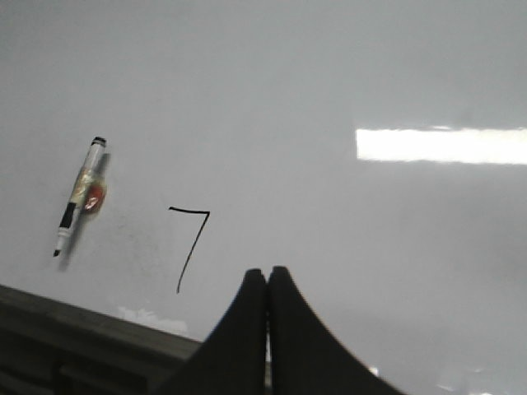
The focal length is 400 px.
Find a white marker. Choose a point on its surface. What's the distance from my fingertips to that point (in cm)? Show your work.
Where the fingertips would meet: pixel (269, 298), depth ≈ 11.7 cm
White marker: pixel (88, 177), depth ≈ 45.6 cm
Forward = object depth − fingertip depth = 45.6 − 11.7 = 33.9 cm
Right of the fingertips ≈ -20.1 cm
Down from the fingertips ≈ -4.5 cm
Straight-line distance = √(forward² + right² + down²) = √(33.9² + (-20.1)² + (-4.5)²) = 39.7 cm
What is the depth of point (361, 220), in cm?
35.5
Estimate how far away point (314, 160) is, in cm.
39.2
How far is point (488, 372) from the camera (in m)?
0.286
